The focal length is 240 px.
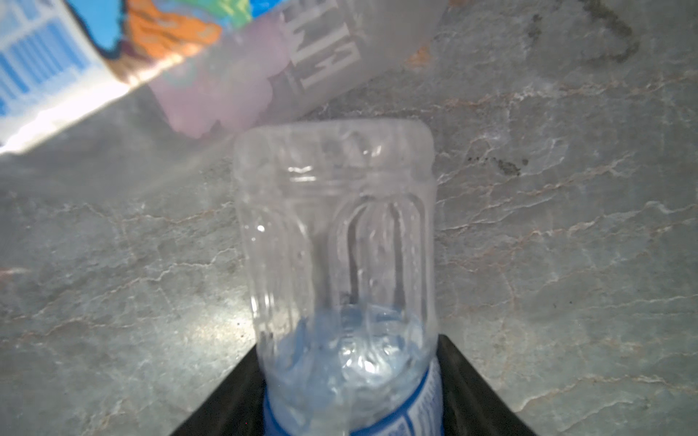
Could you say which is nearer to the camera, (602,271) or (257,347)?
(257,347)

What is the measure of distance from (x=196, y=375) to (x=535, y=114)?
0.208 metres

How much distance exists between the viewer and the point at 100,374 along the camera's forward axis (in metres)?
0.131

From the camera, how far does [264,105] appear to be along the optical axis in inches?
4.52

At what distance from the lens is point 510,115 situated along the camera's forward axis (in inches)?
4.45

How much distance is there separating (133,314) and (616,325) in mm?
246

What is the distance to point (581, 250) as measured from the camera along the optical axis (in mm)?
119

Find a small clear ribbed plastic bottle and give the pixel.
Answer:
(336, 226)

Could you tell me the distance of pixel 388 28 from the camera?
110 millimetres

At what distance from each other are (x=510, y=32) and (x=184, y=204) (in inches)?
6.67

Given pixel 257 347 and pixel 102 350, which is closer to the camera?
pixel 257 347

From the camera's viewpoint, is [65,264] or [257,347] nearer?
[257,347]

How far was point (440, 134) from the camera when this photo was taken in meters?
0.115

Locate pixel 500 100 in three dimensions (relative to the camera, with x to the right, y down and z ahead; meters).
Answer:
(0.068, -0.047, 0.112)

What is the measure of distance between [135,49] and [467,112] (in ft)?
0.383

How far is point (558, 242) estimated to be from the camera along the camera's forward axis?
118 mm

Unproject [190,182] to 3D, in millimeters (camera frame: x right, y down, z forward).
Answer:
(-79, -12, 119)

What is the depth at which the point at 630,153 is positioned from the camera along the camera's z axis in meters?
0.114
